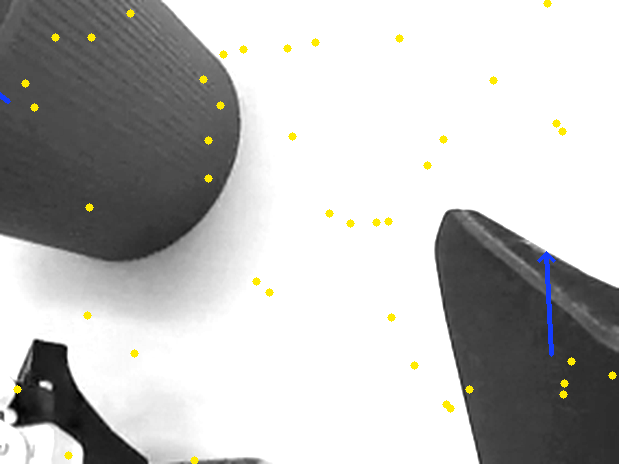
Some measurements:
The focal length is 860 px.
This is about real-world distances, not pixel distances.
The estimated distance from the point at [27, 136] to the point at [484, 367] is 30 cm.
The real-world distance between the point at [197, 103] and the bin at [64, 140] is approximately 11 cm.
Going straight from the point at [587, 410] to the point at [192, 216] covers 46 cm.
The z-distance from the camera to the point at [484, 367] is 13 cm.
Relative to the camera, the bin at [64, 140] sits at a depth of 40 cm.
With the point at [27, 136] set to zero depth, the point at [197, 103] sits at 12 cm.
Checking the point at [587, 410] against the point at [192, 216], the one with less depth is the point at [587, 410].
